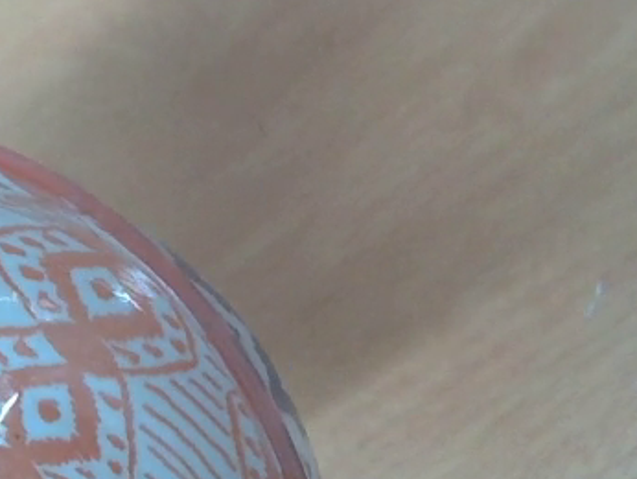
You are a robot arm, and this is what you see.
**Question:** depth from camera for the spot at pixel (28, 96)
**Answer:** It's about 0.234 m away.

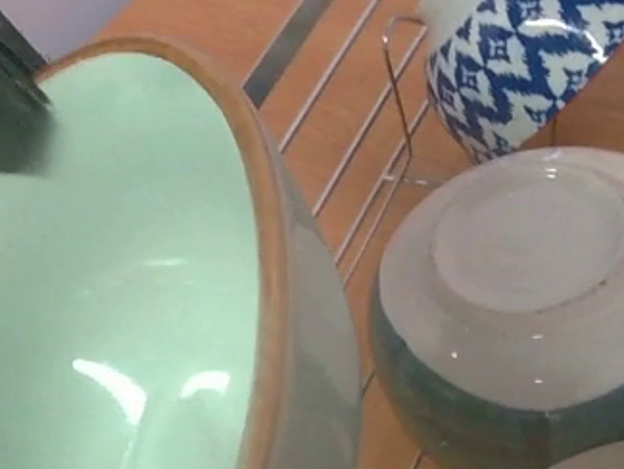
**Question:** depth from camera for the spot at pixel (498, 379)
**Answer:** It's about 0.215 m away.

